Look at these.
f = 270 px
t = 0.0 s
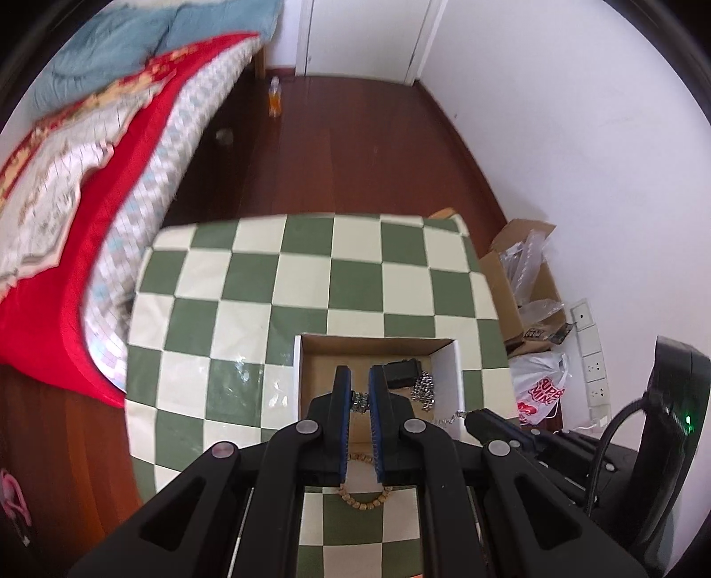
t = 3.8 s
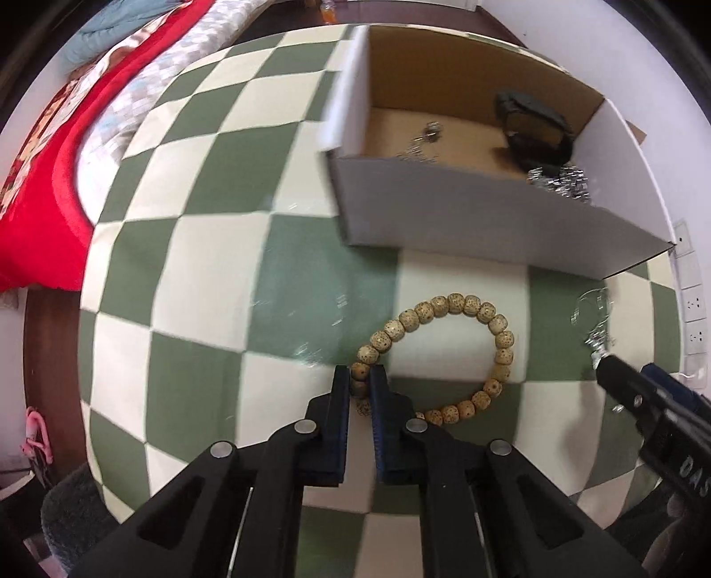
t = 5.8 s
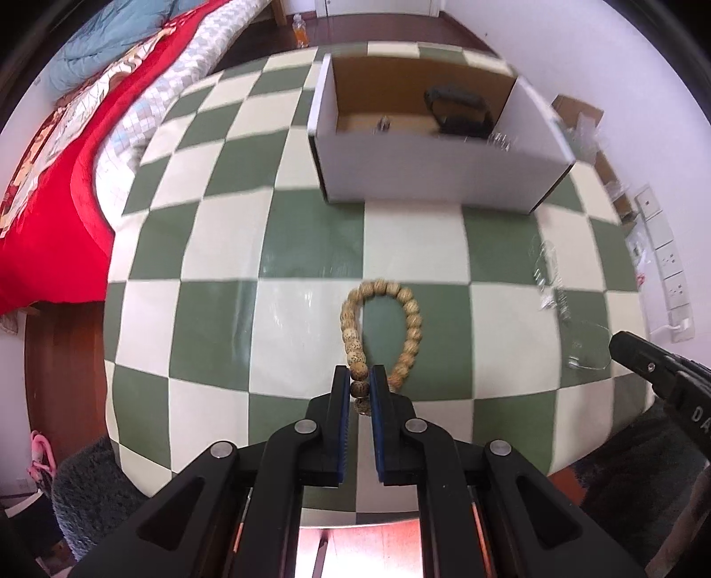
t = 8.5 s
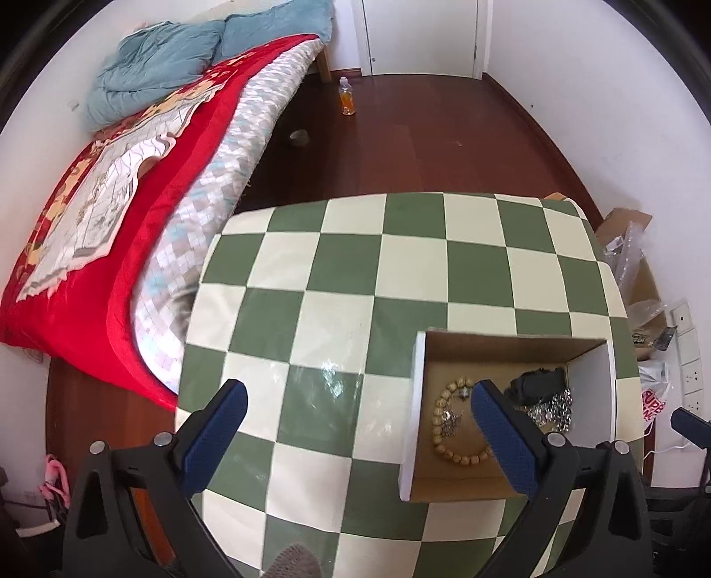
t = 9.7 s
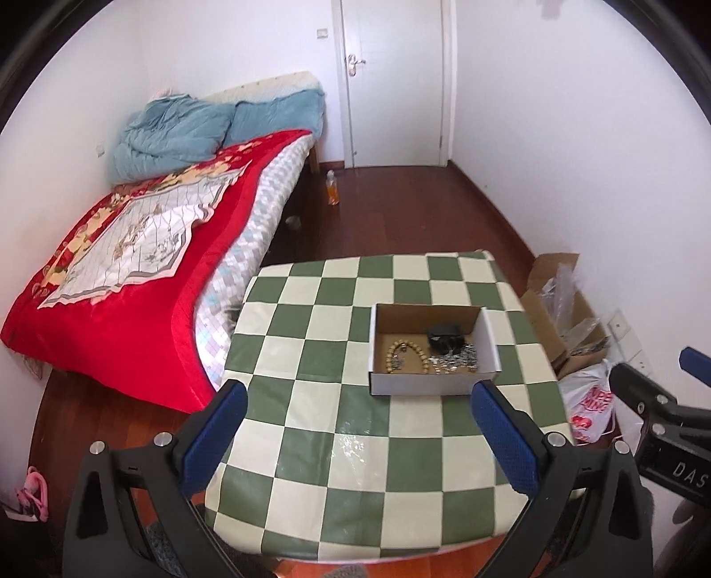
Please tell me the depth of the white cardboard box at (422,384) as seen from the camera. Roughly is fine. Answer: ~351 millimeters
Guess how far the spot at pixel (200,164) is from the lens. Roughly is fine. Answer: ~1346 millimeters
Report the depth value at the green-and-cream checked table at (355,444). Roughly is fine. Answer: ~333 millimeters
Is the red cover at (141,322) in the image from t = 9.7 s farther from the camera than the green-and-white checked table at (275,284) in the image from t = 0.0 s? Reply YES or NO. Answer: YES
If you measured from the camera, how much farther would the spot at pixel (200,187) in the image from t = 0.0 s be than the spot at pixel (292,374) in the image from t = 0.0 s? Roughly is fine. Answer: ~617 millimeters
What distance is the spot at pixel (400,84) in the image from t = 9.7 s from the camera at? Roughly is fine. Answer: ~1649 millimeters
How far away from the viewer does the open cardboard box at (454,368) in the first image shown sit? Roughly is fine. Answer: ~287 millimeters
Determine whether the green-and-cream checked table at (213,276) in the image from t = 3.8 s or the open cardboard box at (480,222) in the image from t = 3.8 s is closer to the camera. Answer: The open cardboard box
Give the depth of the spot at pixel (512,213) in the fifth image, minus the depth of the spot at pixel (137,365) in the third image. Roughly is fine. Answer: 1151 millimeters
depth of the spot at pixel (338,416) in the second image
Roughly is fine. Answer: ~83 millimeters
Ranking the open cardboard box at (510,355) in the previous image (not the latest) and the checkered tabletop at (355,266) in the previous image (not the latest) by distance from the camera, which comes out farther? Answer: The checkered tabletop
